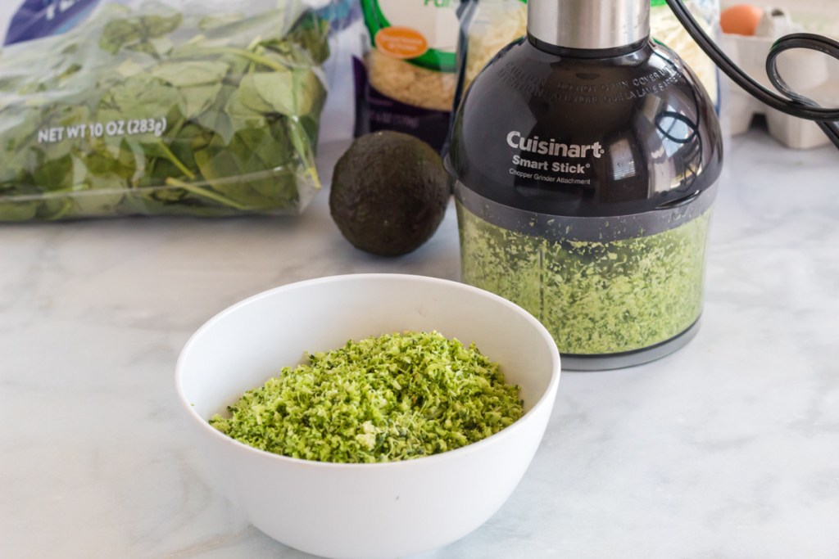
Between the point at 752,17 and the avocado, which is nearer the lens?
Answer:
avocado
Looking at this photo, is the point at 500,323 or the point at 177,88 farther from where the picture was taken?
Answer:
point at 177,88
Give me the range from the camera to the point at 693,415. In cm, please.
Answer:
62.3
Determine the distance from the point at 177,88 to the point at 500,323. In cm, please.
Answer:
27.3
